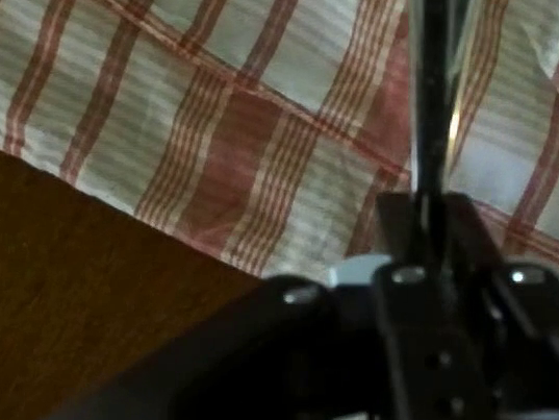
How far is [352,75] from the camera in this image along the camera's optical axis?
315 mm

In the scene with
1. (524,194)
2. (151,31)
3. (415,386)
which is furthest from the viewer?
(151,31)

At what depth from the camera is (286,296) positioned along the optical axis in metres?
0.12

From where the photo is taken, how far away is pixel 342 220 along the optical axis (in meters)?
0.31

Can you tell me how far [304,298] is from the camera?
0.390ft

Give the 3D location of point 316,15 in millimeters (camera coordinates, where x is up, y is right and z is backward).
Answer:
(82, 16, -317)

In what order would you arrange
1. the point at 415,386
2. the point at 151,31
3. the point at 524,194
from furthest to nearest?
the point at 151,31
the point at 524,194
the point at 415,386

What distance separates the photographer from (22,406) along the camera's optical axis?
0.33 metres

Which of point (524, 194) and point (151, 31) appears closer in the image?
point (524, 194)

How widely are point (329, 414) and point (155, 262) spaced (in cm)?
20.8

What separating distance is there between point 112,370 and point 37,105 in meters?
0.12

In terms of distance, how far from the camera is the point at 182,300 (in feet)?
1.06

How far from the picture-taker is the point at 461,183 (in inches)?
12.02

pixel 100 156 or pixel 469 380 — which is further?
pixel 100 156

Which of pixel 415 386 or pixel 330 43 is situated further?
pixel 330 43

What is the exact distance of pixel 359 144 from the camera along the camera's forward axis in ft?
1.02

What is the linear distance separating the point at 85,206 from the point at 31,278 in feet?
0.13

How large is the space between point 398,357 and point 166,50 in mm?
248

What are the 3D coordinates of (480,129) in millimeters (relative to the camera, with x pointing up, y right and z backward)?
(32, 79, -298)

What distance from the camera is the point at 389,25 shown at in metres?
0.30

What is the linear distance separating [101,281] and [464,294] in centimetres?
21.7

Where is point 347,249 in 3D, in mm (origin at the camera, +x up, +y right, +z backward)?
(-16, 27, -309)

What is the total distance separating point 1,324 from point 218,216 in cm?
10.6
